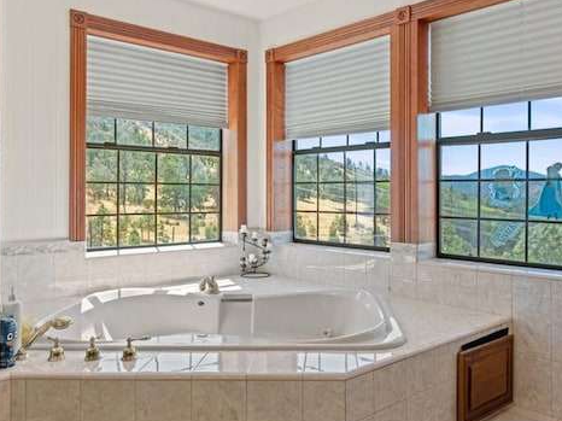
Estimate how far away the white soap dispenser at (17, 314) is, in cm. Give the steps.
Edge pixels: (12, 286), (16, 352)
Physical span ≈ 26.5 cm
Apparent span = √((16 − 12)² + (352 − 286)²) = 66 px
Focal length ≈ 490 px
Distance from the camera = focal length × physical span ÷ apparent span = 490 × 26.5 ÷ 66 = 196.7 cm
